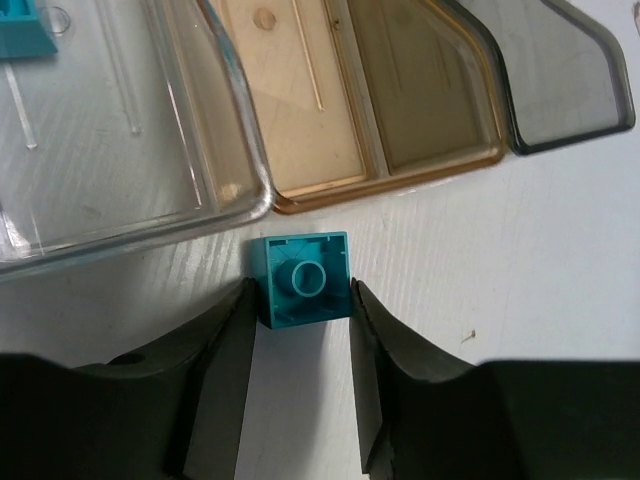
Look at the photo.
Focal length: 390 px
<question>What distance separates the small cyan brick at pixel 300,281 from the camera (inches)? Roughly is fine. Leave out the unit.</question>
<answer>6</answer>
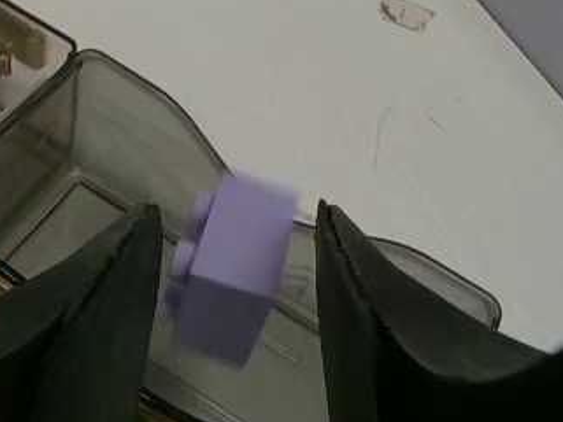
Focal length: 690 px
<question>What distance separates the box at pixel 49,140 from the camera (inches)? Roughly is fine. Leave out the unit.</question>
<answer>9</answer>
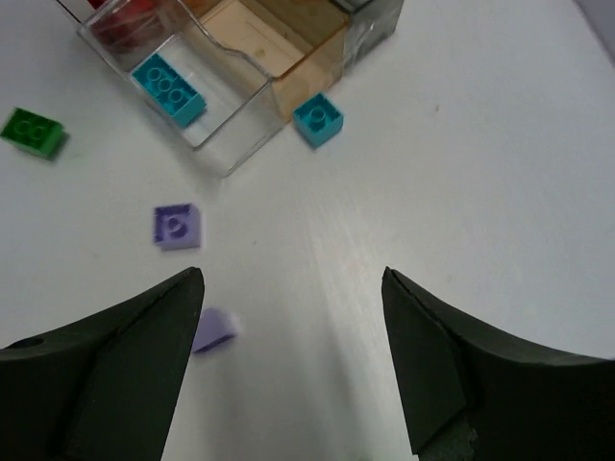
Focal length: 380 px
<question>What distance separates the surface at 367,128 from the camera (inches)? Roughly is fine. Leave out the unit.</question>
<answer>13</answer>
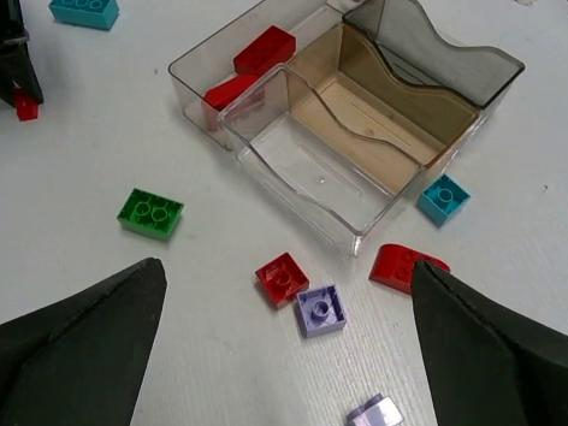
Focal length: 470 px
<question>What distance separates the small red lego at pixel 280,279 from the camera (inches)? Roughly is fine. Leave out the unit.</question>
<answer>15</answer>
